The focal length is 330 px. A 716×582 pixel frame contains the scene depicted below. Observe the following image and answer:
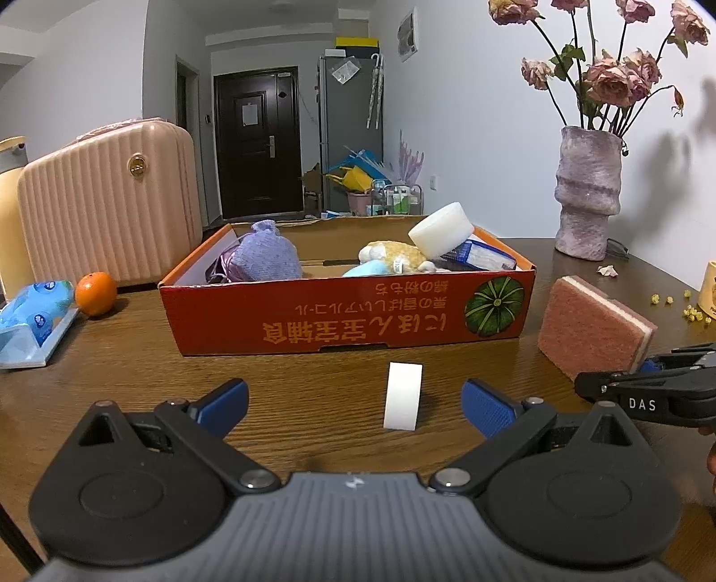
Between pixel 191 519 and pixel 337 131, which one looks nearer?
pixel 191 519

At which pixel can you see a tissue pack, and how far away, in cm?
(481, 257), 29.0 cm

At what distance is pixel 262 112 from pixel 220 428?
4798 millimetres

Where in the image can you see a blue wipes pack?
(33, 313)

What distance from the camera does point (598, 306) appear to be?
201 millimetres

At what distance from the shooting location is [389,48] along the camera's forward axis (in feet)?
7.117

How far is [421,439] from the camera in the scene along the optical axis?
0.644 feet

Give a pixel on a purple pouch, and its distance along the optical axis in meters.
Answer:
[266,253], 0.285 meters

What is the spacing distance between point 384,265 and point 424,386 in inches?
4.61

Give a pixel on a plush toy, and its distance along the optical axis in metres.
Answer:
[393,254], 0.312 metres

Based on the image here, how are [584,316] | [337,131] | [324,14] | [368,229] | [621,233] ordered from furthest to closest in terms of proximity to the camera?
[324,14], [337,131], [621,233], [368,229], [584,316]

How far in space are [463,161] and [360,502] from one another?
159.4 centimetres

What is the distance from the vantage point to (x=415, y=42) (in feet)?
5.346

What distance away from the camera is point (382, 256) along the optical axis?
1.034ft

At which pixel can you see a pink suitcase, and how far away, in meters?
(111,202), 0.352 meters

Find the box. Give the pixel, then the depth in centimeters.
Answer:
(349, 317), 27.0 centimeters

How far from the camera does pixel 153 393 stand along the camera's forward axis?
0.230 meters

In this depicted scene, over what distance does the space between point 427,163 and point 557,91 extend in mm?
1173

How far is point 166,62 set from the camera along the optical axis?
2.141 m

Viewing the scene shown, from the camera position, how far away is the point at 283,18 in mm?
2974

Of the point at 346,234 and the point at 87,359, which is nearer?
the point at 87,359

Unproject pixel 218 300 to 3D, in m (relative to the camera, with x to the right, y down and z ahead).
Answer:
(-0.110, 0.001, 0.252)

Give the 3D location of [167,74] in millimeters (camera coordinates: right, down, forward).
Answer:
(-1755, -2083, 2213)
